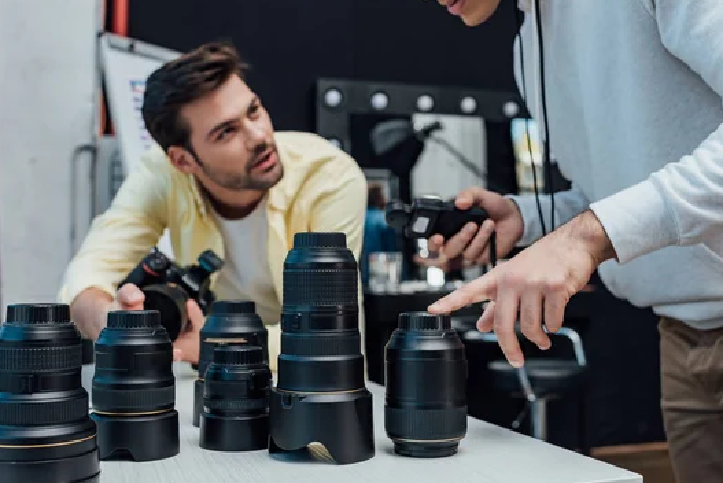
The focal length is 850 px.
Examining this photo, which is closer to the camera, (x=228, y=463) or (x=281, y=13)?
(x=228, y=463)

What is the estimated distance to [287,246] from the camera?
6.26 ft

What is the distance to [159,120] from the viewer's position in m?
2.08

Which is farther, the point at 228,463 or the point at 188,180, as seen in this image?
the point at 188,180

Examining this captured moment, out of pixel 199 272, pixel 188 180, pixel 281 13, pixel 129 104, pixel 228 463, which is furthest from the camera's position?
pixel 281 13

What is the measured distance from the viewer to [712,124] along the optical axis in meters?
1.04

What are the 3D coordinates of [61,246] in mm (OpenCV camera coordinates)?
(-1108, 18, 3116)

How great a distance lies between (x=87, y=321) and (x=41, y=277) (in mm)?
1642

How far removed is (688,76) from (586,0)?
0.16 meters

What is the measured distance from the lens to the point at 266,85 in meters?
3.41

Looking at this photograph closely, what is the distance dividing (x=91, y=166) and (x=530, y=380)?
175 cm

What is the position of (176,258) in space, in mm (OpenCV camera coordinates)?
(-460, 43, 2105)

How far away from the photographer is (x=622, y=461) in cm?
362

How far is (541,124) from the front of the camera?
133 centimetres

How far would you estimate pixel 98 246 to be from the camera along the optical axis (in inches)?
74.2

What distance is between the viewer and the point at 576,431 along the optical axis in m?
3.68

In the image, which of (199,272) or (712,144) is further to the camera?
(199,272)

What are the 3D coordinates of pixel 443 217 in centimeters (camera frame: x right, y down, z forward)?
(11, -3, 116)

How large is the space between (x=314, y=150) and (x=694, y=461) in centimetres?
118

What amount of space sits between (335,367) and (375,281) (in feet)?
8.59

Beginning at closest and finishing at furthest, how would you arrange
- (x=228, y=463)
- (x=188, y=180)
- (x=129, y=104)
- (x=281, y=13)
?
1. (x=228, y=463)
2. (x=188, y=180)
3. (x=129, y=104)
4. (x=281, y=13)

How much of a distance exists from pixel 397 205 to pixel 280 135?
1.18m

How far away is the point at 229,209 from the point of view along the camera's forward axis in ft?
6.76
